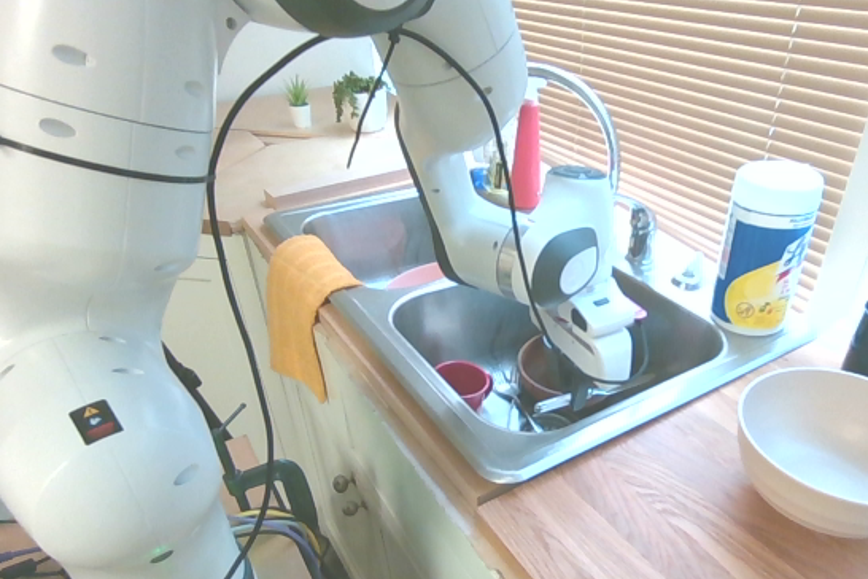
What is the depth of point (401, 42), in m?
0.44
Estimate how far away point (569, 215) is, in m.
0.66
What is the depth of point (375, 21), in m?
0.34
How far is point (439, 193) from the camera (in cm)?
64.1
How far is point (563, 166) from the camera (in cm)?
70.1
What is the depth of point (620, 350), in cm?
75.0
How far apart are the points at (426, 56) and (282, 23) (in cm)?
10.8
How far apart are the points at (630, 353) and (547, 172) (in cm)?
23.3
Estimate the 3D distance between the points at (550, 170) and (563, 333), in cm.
22.0
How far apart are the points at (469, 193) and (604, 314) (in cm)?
20.7
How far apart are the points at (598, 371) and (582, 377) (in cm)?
8.2
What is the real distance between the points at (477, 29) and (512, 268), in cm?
25.2
